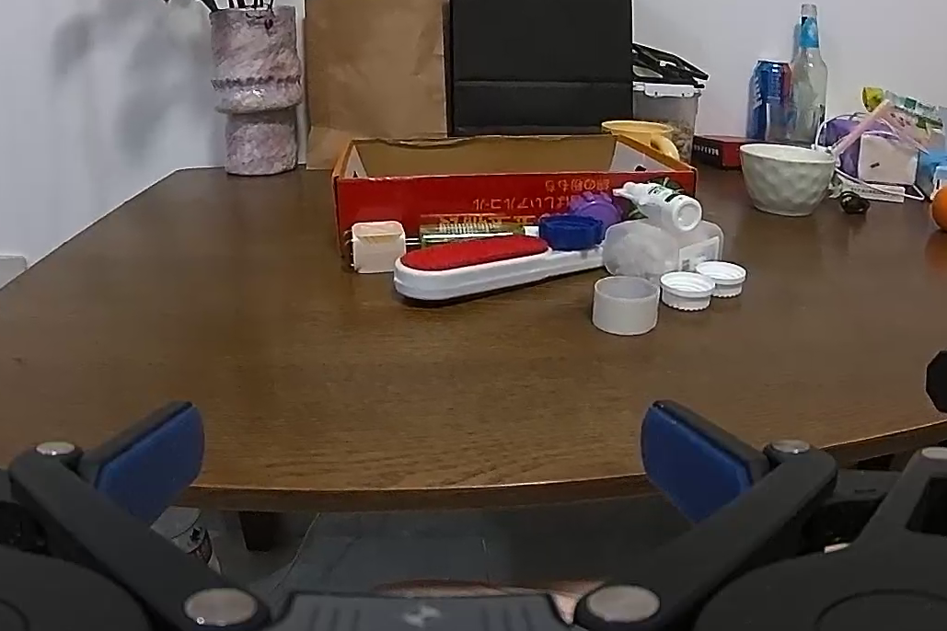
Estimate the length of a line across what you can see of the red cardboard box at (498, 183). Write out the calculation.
Physical size ≈ 32.8 cm
Edges: (334, 189), (695, 178)
Apparent size = √((695 − 334)² + (189 − 178)²) = 361 px
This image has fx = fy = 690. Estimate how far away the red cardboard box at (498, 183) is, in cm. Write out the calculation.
Distance from the camera = focal length × physical size / apparent size = 690 × 32.8 / 361 = 62.7 cm
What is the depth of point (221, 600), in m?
0.061
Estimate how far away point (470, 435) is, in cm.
33.6
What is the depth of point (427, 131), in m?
0.971
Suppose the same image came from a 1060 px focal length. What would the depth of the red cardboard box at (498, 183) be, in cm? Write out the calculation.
Distance from the camera = focal length × physical size / apparent size = 1060 × 32.8 / 361 = 96.3 cm
